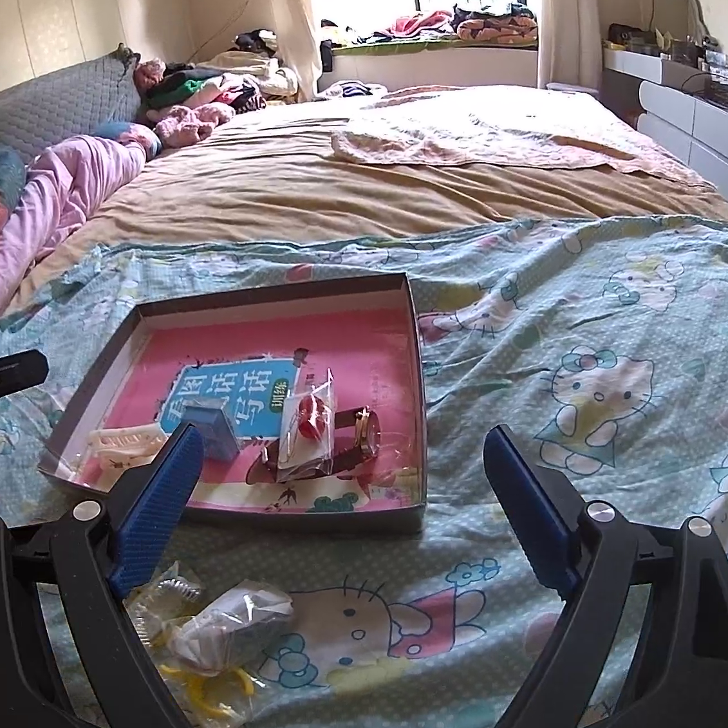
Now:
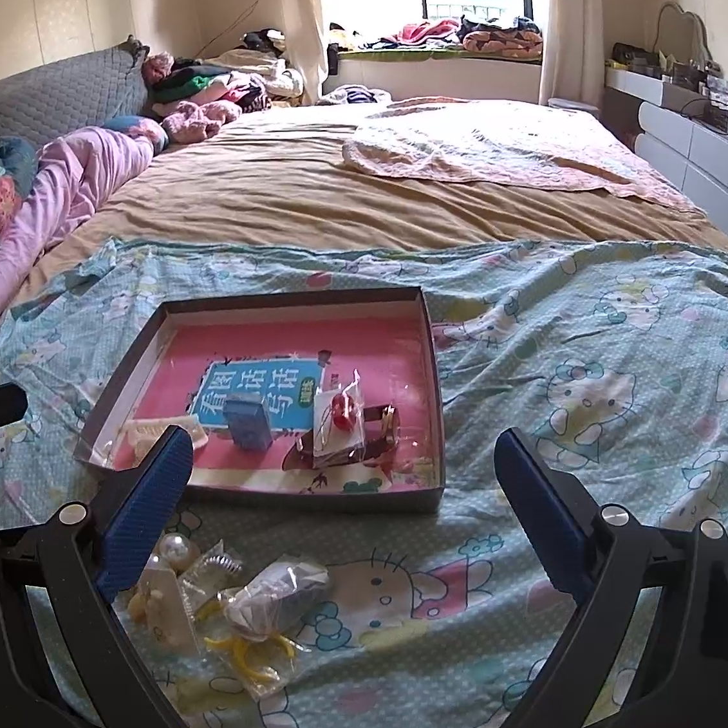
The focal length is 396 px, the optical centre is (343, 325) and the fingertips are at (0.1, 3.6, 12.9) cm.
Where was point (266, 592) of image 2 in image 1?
[215, 624]
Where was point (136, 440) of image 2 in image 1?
[100, 452]
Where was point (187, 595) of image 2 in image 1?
[143, 620]
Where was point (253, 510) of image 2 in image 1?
[215, 528]
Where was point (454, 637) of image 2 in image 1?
[437, 679]
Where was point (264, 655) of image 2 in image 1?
[220, 690]
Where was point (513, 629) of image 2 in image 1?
[508, 671]
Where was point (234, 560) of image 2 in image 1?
[191, 584]
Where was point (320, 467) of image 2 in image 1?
[287, 481]
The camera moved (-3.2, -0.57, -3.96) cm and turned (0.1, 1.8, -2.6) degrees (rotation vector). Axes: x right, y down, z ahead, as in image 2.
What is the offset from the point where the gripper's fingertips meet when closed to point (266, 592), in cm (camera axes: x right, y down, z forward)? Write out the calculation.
Same point in image 1: (215, 624)
Lens distortion: too large to triangulate
Depth: about 18.9 cm
Right of the camera: about -4.5 cm
Down from the camera: about 15.6 cm
Offset = (right, down, depth) - fingertips = (-4.5, 15.6, 18.9) - (0.1, 3.6, 12.9) = (-4.6, 12.0, 6.0) cm
Between the fingers? no
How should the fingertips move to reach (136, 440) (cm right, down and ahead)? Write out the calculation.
Same point in image 1: (100, 452)
Lens distortion: too large to triangulate
Depth: about 29.6 cm
Right of the camera: about -17.7 cm
Down from the camera: about 9.9 cm
Offset = (right, down, depth) - fingertips = (-17.7, 9.9, 29.6) - (0.1, 3.6, 12.9) = (-17.8, 6.3, 16.7) cm
Between the fingers? no
